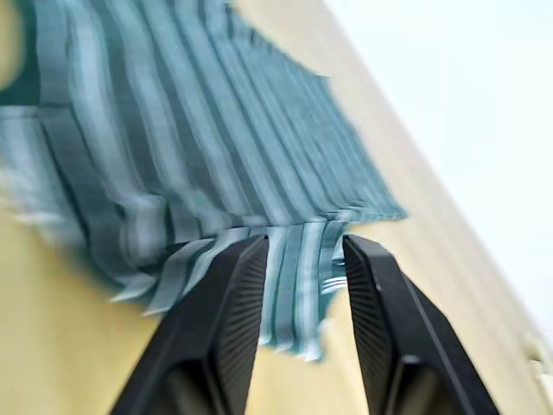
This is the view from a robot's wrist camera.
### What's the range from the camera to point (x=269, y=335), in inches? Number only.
6.7

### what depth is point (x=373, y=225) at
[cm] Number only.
32.5

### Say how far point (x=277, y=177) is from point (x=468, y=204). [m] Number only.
0.551

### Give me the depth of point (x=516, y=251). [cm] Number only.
54.6

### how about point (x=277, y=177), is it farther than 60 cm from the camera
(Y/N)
N.

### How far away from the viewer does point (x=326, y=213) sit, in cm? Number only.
26.2

